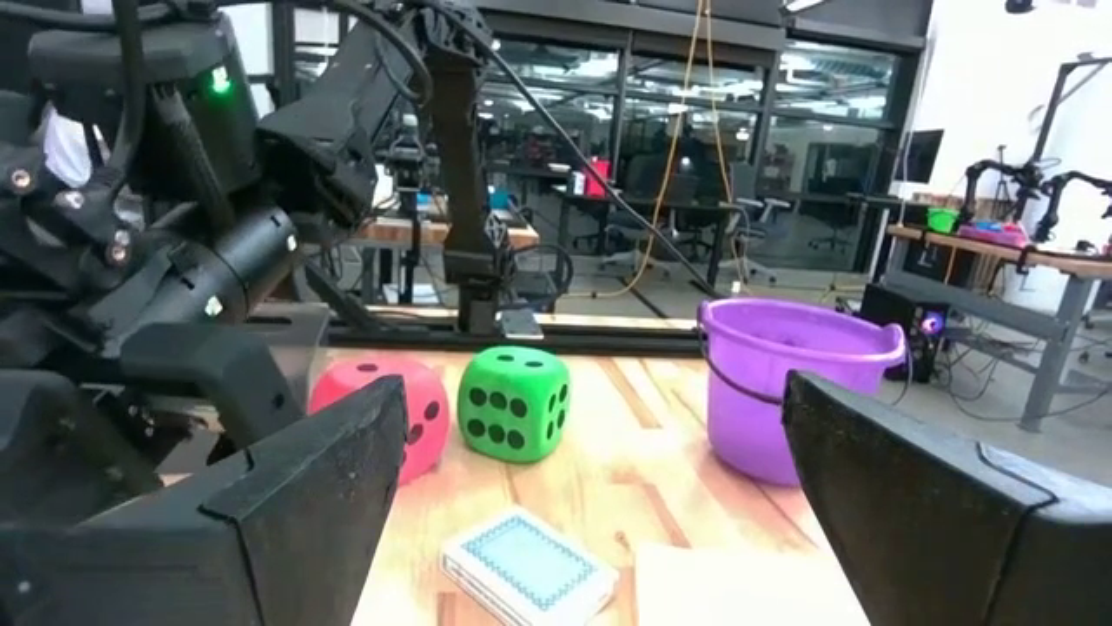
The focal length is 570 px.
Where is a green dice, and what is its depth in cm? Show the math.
Pixel: (515, 385)
Opposite edges: (513, 346), (513, 461)
Size in pixels = 461 − 346 = 115 px
Actual size ≈ 10.1 cm
Distance from the camera = focal length × actual size / size in pixels = 570 × 10.1 / 115 = 50.1 cm
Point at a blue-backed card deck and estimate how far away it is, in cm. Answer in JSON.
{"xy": [534, 579], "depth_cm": 33.1}
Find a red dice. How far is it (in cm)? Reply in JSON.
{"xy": [350, 372], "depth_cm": 43.9}
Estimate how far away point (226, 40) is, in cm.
22.8
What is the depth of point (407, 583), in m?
0.345
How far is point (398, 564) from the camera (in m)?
0.359
